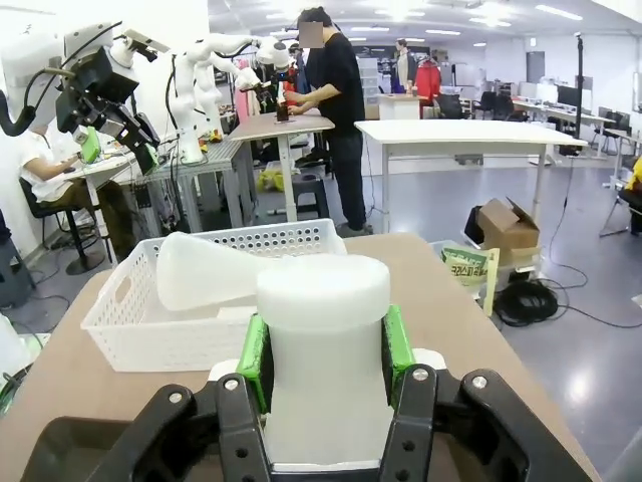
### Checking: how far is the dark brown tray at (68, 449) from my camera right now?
Approx. 9.7 in.

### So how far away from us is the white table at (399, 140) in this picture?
Approx. 58.2 in.

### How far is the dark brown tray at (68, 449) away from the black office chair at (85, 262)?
Approx. 112.1 in.

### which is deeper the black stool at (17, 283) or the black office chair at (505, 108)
The black office chair.

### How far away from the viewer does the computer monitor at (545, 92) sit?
Approx. 210.4 in.

